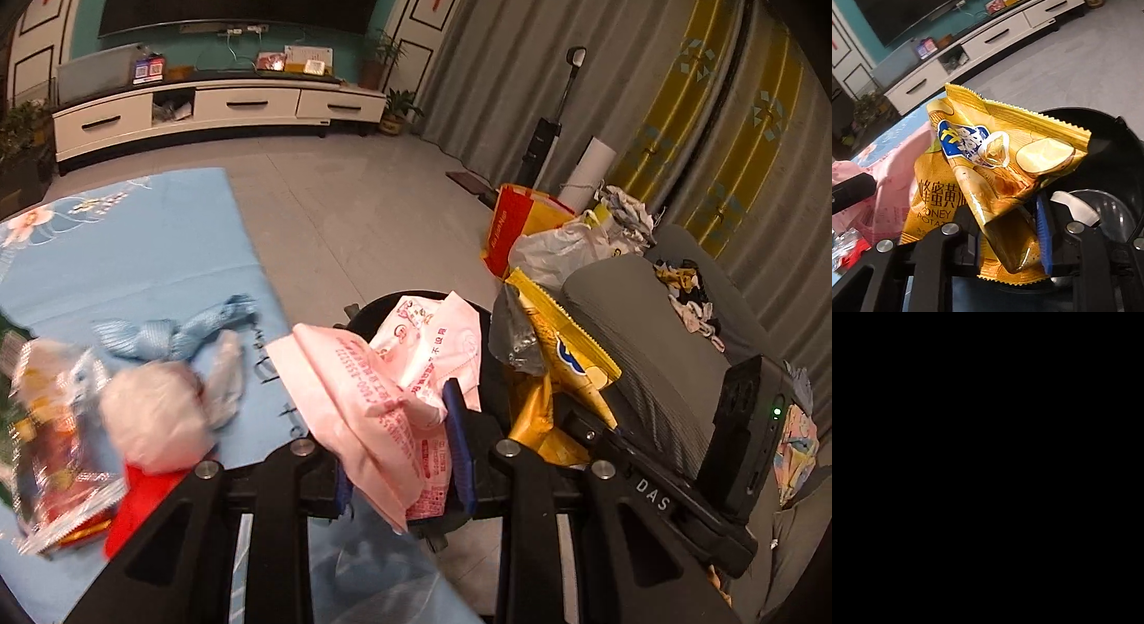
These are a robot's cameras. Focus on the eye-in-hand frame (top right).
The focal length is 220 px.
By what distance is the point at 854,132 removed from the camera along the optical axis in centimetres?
321.4

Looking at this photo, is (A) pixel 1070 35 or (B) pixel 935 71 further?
(B) pixel 935 71

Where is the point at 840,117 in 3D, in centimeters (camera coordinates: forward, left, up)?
(300.1, 243.6, 54.1)

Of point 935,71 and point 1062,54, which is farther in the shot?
point 935,71

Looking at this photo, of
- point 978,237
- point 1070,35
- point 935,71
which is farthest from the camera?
point 935,71

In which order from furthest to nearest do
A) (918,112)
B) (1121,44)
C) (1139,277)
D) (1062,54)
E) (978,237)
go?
1. (1062,54)
2. (1121,44)
3. (918,112)
4. (978,237)
5. (1139,277)

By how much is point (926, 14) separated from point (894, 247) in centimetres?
212.3

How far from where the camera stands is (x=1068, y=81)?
3.483 ft

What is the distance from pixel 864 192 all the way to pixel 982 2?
2104mm

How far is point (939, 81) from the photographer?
5.975 feet

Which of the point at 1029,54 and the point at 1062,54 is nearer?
the point at 1062,54

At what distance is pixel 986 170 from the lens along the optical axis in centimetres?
10.6

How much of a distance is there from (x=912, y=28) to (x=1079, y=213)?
83.03 inches

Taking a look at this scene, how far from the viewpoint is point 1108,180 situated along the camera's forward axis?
0.298m

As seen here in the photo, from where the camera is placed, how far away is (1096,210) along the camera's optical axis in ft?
1.049

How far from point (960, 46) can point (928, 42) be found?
0.952 feet

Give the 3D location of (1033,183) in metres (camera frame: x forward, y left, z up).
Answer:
(0.096, -0.020, -0.012)

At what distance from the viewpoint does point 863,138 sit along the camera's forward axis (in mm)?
1850

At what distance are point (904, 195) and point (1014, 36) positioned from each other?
6.059 ft

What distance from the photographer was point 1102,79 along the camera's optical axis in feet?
3.020

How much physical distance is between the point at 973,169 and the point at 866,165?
57.6 cm

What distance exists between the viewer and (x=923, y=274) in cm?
6.0

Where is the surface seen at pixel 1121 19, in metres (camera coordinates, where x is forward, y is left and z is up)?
(1.237, -1.013, 1.039)
